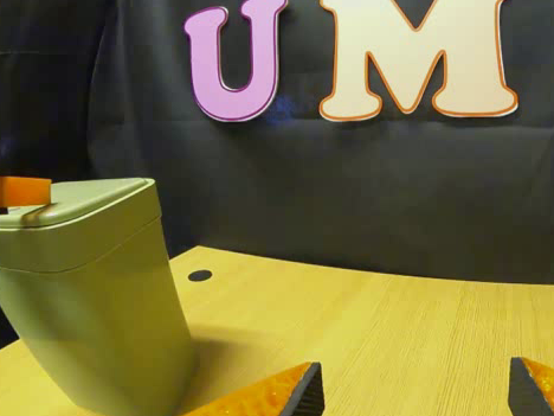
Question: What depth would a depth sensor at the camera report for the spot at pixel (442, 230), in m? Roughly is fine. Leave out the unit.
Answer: 0.62

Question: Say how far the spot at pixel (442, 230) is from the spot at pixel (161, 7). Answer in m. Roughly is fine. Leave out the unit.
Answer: 0.92

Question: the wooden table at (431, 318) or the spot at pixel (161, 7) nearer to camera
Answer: wooden table at (431, 318)

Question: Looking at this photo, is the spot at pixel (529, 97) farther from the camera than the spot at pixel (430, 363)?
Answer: yes

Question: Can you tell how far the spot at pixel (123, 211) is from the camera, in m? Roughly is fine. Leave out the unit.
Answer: 0.37

